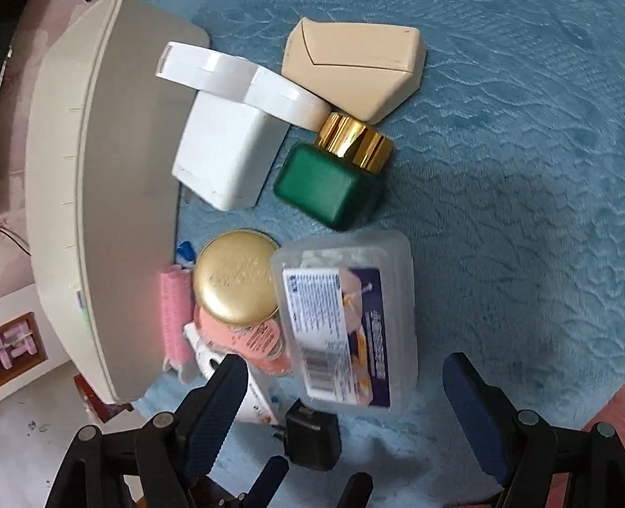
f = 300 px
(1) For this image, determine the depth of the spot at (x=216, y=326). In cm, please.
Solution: About 17.0 centimeters.
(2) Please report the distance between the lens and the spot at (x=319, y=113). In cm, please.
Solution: About 12.2 centimeters.
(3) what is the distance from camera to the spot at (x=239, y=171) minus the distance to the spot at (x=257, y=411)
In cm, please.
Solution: About -5.0 centimeters.
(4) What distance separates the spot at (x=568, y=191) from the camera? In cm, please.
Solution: About 9.6 centimeters.
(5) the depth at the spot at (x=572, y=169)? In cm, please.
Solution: About 9.3 centimeters.
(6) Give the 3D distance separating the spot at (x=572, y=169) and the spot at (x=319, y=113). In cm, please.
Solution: About 11.8 centimeters.
